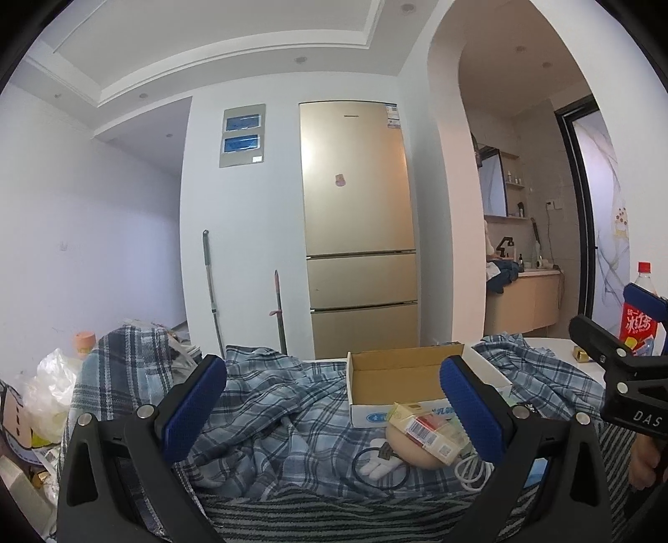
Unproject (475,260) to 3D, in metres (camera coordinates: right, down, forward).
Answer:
(0.803, -0.120, 1.300)

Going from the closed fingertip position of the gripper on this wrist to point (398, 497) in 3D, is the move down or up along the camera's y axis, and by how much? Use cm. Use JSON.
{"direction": "down", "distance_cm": 15.6}

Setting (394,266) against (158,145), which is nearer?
(394,266)

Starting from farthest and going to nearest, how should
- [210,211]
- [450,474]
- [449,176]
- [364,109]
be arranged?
[210,211]
[449,176]
[364,109]
[450,474]

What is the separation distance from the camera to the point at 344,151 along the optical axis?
1.122 meters

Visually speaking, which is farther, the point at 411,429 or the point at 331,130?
the point at 331,130

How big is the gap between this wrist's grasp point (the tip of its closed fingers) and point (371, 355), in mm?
362

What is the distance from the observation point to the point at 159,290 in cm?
284.3

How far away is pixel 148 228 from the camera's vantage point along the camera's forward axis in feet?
8.642

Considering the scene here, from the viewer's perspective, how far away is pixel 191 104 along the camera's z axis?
147.0 cm

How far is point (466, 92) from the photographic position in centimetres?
146.8

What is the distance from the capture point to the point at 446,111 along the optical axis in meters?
1.199

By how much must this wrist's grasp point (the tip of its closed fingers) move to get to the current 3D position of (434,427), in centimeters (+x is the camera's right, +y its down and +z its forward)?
(9.6, 10.4, 7.3)

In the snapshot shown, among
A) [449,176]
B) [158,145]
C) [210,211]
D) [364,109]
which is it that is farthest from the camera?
[158,145]

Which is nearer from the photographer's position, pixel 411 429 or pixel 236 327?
pixel 411 429

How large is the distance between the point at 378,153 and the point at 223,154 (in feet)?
3.686

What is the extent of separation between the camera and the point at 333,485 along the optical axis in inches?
7.44

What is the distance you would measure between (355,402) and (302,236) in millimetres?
1395

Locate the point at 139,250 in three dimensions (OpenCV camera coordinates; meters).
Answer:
(-2.404, -0.384, 2.486)

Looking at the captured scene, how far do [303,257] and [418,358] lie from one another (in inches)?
50.78

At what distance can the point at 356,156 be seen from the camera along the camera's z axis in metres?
1.128

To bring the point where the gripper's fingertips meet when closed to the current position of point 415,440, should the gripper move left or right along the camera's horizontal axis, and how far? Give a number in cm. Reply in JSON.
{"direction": "right", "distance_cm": 7.9}

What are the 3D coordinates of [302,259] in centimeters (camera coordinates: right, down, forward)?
(-20.8, -14.6, 166.4)

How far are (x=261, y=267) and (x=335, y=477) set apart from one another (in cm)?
155.4

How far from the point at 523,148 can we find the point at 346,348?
236.1cm

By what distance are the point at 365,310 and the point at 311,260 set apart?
34.1 cm

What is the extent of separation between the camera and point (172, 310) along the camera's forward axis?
3066mm
